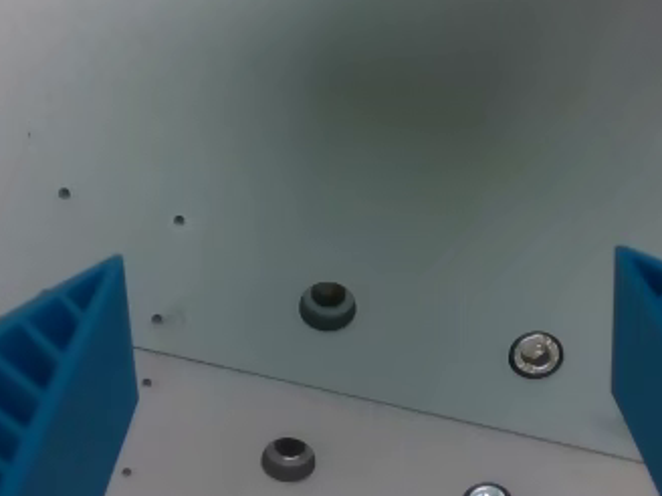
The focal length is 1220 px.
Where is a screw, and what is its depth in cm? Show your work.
Location: (535, 355)
Edges: (509, 354), (562, 354)
Apparent size = 562 − 509 = 53 px
Actual size ≈ 1.7 cm
Depth = focal length × actual size / apparent size = 1220 × 1.7 / 53 = 39.1 cm
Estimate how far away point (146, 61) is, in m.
0.36
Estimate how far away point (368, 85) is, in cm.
36.3
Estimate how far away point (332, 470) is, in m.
0.42
